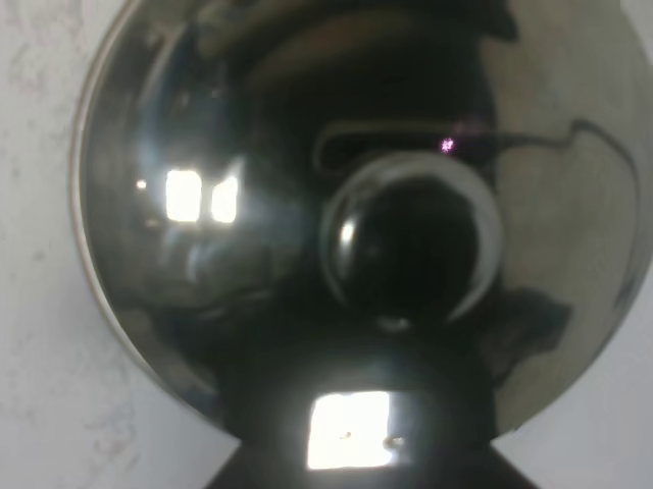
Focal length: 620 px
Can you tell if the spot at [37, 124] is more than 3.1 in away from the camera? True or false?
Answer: true
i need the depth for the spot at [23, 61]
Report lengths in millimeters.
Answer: 175 mm
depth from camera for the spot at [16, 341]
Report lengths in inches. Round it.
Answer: 8 in
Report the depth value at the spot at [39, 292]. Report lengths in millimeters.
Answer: 198 mm
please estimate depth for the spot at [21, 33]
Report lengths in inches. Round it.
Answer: 7 in
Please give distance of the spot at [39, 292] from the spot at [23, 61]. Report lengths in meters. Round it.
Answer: 0.07 m
